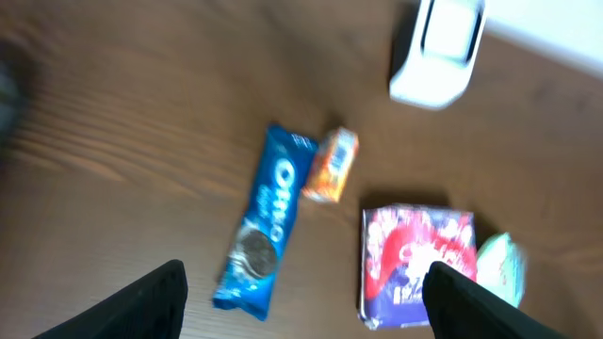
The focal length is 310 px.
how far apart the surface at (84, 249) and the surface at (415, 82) I get 398 mm.
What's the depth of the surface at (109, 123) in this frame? 318 mm from the camera.
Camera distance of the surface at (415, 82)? About 364 mm from the camera.
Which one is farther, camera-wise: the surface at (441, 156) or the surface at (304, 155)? The surface at (441, 156) sits farther back.
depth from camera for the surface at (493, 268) It's roughly 363 mm from the lens.
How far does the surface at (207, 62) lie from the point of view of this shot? The surface at (207, 62) sits about 356 mm away.
